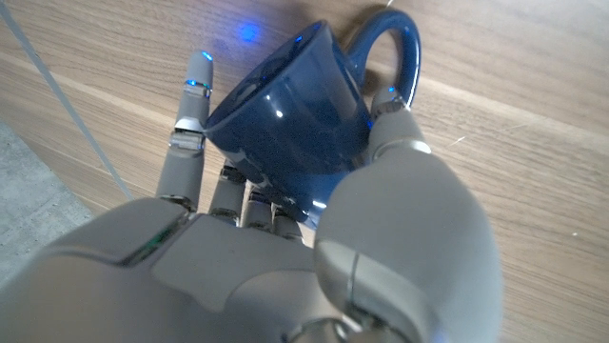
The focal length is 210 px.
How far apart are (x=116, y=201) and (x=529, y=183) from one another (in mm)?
501

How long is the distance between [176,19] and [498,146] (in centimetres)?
21.9

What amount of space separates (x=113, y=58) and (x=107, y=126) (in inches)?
3.63

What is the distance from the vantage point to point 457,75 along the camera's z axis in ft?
0.376

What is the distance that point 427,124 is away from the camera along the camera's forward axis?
0.440 ft

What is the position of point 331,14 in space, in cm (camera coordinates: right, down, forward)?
(1.7, -8.1, 11.4)

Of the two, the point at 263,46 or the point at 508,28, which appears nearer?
the point at 508,28

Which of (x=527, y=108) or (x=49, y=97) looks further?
(x=49, y=97)

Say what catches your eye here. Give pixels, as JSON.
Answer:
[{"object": "dark blue cup", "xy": [296, 124]}]

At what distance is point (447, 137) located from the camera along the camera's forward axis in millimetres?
135

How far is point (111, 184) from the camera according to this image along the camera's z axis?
0.316 metres

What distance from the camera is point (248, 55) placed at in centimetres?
14.1

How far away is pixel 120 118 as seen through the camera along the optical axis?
0.219m

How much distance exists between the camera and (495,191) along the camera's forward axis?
148mm

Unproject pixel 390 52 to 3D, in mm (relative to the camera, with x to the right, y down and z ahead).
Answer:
(50, -63, 117)

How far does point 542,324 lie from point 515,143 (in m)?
0.226

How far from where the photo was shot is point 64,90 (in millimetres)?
218
